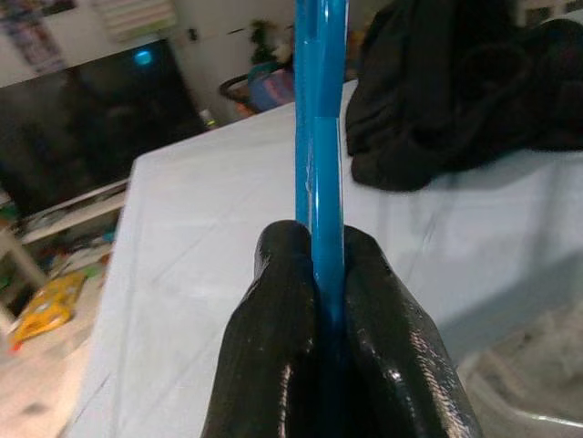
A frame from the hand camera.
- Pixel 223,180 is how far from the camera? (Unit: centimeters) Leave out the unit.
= 49.6
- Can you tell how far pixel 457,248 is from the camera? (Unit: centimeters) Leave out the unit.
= 24.0
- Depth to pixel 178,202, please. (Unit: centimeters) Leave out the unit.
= 47.0
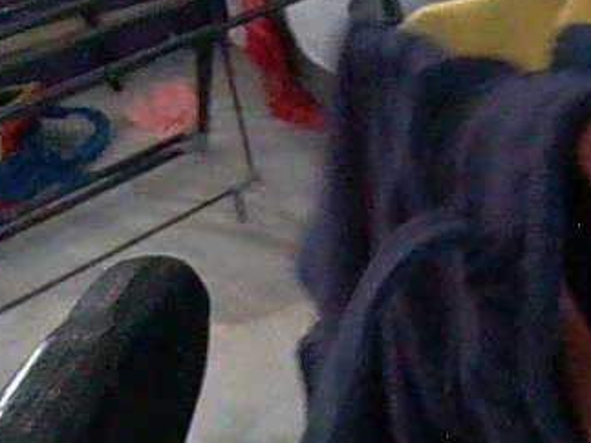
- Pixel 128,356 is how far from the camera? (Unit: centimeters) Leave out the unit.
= 7.7
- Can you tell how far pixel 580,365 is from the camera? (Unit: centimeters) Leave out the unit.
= 9.6
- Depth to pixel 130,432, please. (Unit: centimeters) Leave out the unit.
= 7.8
